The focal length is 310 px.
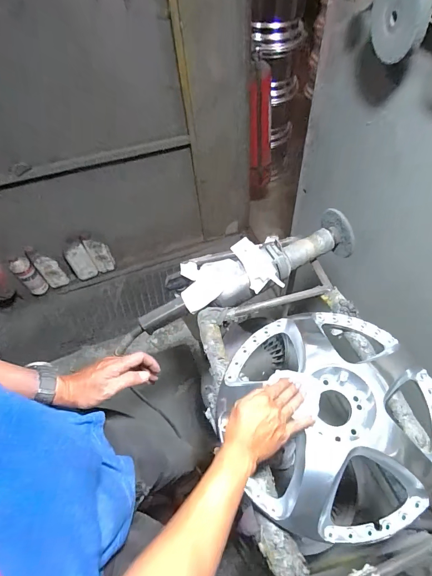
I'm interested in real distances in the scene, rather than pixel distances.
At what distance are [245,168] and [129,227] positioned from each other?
2.137ft

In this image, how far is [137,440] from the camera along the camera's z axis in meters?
0.580

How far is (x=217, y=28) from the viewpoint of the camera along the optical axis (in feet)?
4.007

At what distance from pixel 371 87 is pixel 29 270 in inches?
55.56

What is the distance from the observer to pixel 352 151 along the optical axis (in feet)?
2.869

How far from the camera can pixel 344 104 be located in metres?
0.851

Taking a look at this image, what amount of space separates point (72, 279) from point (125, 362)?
4.013 feet

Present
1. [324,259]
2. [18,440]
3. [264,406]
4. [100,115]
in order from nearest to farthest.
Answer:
[18,440], [264,406], [324,259], [100,115]

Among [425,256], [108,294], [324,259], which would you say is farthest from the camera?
[108,294]

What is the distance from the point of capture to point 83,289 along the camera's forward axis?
163.5cm

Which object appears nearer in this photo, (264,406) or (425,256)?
(264,406)

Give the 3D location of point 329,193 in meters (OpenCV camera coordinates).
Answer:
(0.365, -0.280, 0.992)

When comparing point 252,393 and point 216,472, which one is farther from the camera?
point 252,393

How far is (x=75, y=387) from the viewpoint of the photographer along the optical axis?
50.7 cm

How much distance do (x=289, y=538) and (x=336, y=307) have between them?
0.480 metres

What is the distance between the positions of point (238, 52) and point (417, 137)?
86.9 centimetres

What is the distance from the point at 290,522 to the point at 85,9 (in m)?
1.421

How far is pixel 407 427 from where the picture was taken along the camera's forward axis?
0.522 metres

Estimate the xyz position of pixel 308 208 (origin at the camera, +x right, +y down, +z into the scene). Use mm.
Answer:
(327, -255, 1085)

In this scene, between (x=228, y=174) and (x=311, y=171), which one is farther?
(x=228, y=174)

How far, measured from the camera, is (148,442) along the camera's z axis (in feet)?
1.953

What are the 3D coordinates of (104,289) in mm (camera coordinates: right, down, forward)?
(-510, 37, 1631)

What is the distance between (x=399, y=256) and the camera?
742mm
